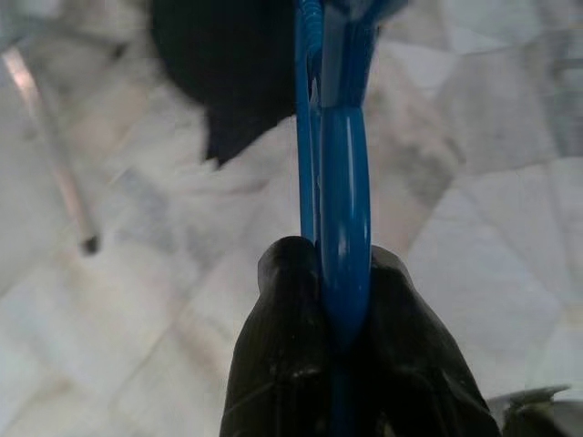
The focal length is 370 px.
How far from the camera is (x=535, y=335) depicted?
756 millimetres

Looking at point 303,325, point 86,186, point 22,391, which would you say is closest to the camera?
point 303,325

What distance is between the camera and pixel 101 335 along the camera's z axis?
0.661 meters

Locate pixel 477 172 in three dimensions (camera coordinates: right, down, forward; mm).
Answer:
(415, -105, 838)

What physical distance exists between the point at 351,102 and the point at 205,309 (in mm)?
675

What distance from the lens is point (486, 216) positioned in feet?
2.669

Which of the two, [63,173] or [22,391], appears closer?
[22,391]

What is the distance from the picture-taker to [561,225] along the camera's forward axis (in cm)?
82.5

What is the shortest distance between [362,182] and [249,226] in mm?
696

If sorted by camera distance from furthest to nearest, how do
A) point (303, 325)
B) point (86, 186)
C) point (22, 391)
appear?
point (86, 186)
point (22, 391)
point (303, 325)

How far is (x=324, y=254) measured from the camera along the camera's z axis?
6.7 cm

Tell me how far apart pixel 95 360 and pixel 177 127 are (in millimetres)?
492

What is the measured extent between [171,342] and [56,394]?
20.4 centimetres

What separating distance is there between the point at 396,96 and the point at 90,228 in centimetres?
72.5

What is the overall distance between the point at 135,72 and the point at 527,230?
952 millimetres

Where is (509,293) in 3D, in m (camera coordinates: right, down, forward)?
(0.451, 0.158, 0.775)

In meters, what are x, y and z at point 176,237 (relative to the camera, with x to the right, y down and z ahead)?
(-0.235, 0.037, 0.731)

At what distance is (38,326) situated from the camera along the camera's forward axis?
65.7 cm

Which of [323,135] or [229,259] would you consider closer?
[323,135]

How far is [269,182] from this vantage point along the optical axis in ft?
2.592

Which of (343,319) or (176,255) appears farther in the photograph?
(176,255)

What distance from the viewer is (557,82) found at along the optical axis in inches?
36.65

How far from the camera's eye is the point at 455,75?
0.906 metres
